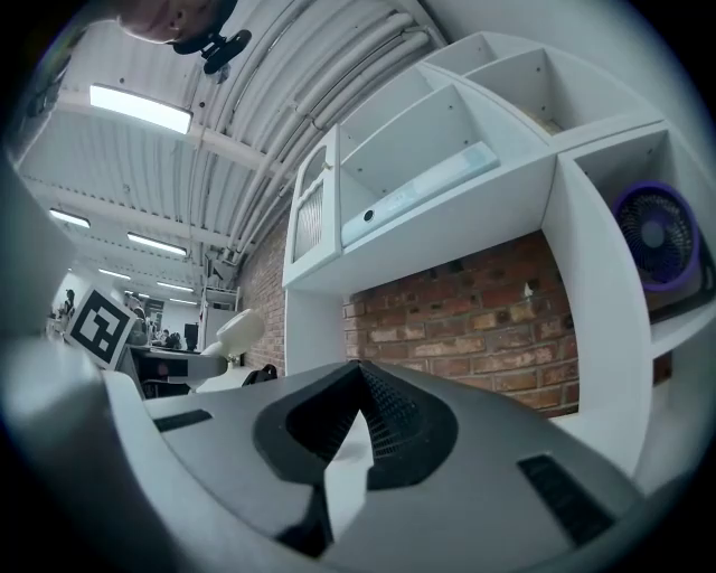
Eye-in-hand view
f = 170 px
| depth to the point at (283, 353) (millimetres) | 1214 |
| viewer distance to the point at (319, 152) (millimetres) | 650 |
| distance from camera to the point at (281, 348) (millimetres) | 1253 |
| the point at (476, 185) camera depth (millimetres) | 193 |
| the point at (282, 370) depth value (millimetres) | 1187 |
